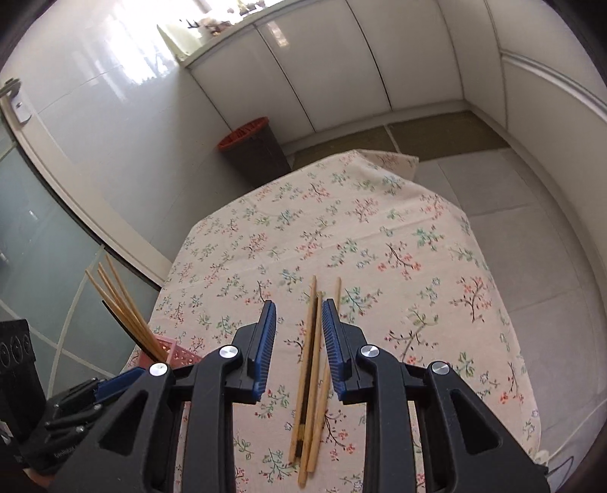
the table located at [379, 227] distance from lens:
32.3 centimeters
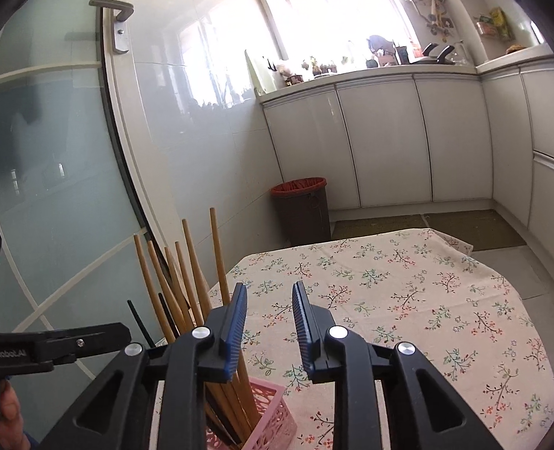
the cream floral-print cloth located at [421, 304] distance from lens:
27.4 centimeters
